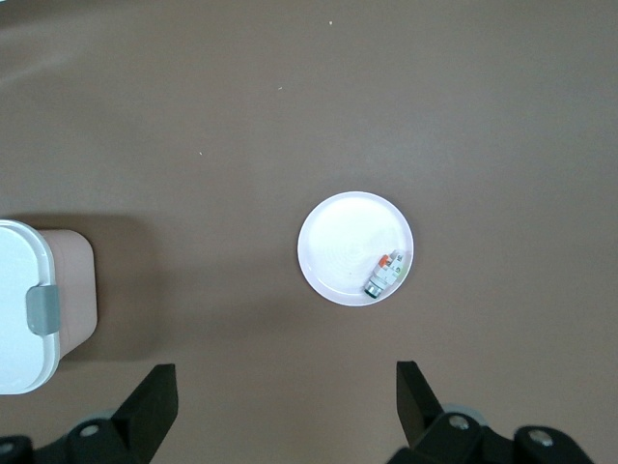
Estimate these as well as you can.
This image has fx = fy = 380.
If you covered the half of the photo that does show the grey clip, which half would stay visible, right or left?
Right.
Which way, left or right, should the grey clip be pushed, as seen from the camera, to bring it to the middle of the picture?
Right.
If a robot planned a grasp for the grey clip assuming it was the size of the plate at (354,227), would it underestimate or overestimate the object's width?
Overestimate.
If a lidar swept both from the same distance, which of the grey clip or the plate at (354,227) would it hit with fewer beams?
The grey clip.
